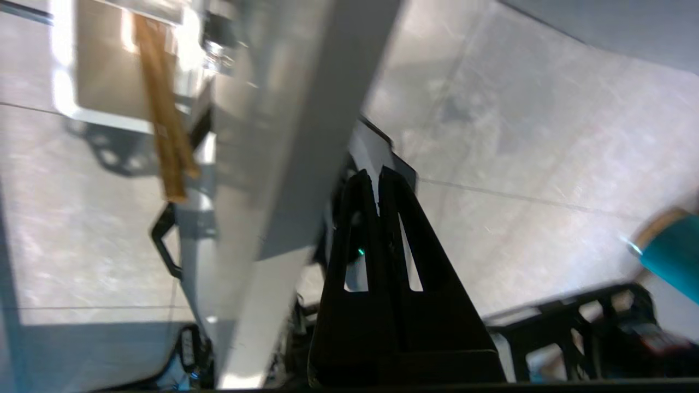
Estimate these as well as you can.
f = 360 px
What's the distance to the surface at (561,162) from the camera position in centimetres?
roughly 124.7 cm

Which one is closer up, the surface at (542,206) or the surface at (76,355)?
the surface at (76,355)

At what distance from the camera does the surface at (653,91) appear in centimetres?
roughly 116.1 cm

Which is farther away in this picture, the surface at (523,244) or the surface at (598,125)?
the surface at (523,244)

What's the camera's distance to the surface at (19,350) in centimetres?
roughly 103.4 cm

